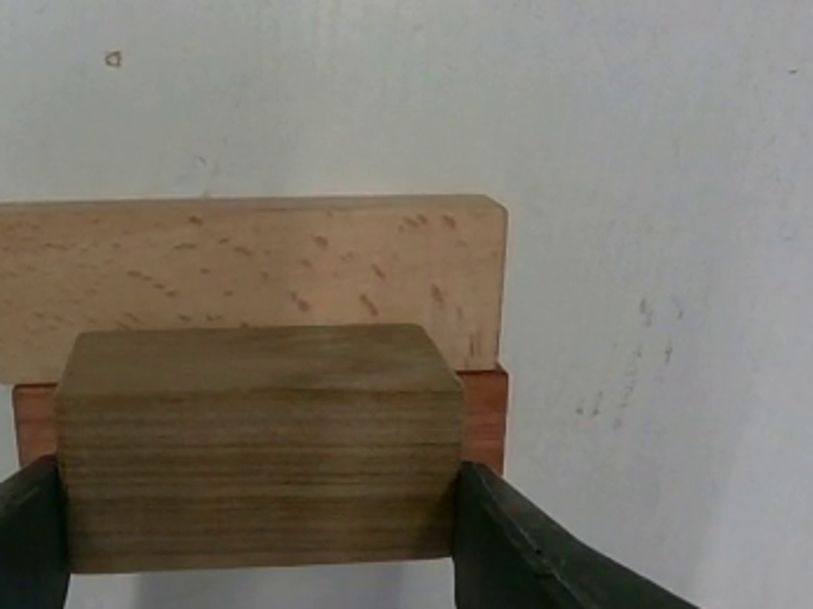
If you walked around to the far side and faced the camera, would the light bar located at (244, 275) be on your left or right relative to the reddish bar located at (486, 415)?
Right.
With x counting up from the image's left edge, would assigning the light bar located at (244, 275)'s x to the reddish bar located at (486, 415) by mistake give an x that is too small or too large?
Too small.
